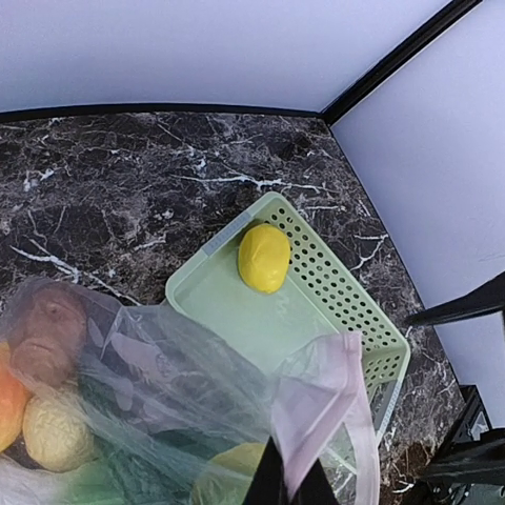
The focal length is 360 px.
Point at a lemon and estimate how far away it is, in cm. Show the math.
Pixel: (265, 246)
Edges: (259, 291), (268, 224)
Apparent size = √((268 - 259)² + (291 - 224)²) = 68 px
Actual size ≈ 8.2 cm
Distance = focal length × actual size / apparent size = 360 × 8.2 / 68 = 43.4 cm
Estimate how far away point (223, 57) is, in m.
0.488
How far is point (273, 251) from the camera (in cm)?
42.5
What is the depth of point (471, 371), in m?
0.726
